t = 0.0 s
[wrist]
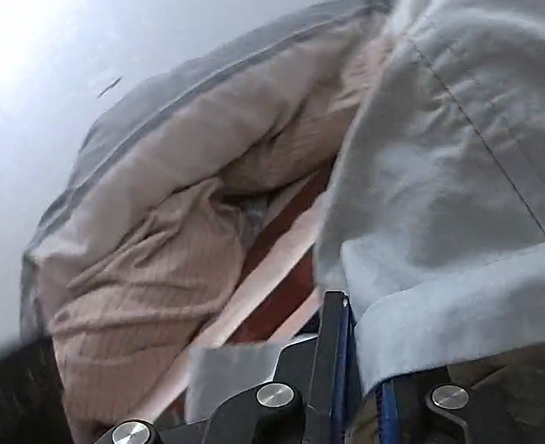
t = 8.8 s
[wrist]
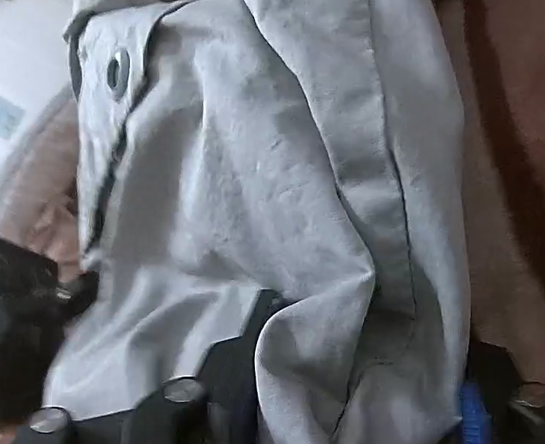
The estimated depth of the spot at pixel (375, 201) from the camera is 9.8 cm.
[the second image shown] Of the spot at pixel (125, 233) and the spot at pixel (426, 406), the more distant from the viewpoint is the spot at pixel (125, 233).
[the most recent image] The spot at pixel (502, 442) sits 6.7 cm from the camera.
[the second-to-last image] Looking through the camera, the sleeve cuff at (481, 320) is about 9.1 cm away.
